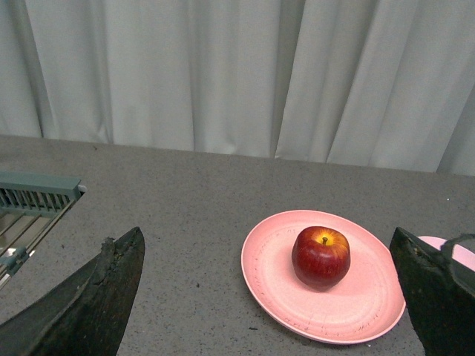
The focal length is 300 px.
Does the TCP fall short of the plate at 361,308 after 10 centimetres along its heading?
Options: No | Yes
Yes
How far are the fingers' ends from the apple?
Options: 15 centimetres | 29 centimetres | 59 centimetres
29 centimetres
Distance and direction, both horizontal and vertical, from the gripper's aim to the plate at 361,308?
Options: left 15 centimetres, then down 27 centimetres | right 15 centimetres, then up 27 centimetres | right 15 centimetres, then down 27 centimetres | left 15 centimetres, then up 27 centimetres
right 15 centimetres, then down 27 centimetres
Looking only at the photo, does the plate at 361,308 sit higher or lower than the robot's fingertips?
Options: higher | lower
lower
